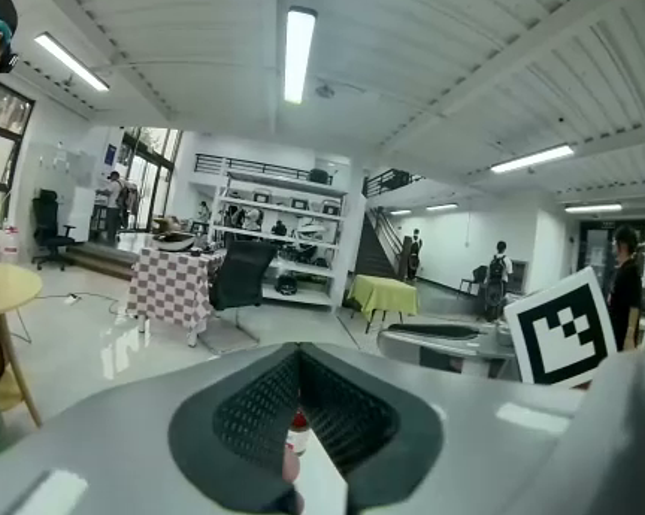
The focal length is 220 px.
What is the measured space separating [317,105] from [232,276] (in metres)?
2.60

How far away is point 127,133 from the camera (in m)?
3.68

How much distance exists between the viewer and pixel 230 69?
2006mm

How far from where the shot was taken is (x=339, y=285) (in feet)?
12.52

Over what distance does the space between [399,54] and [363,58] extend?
0.36 m

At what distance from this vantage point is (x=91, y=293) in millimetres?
1897

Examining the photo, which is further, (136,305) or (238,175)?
(238,175)

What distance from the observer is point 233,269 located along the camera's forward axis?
1.75m

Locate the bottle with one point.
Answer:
[296, 429]

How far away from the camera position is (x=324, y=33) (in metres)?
1.46

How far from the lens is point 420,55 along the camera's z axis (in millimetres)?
1571

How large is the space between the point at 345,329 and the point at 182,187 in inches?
189.41

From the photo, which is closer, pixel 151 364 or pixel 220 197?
pixel 151 364

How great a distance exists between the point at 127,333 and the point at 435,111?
13.113ft

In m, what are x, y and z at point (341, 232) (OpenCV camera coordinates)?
(0.318, -0.427, 3.789)

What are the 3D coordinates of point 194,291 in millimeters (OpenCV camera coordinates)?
(-1028, 299, 1658)

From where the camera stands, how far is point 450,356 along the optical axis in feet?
0.54

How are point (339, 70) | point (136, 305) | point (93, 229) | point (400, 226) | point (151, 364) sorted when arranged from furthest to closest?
point (400, 226) → point (93, 229) → point (339, 70) → point (136, 305) → point (151, 364)
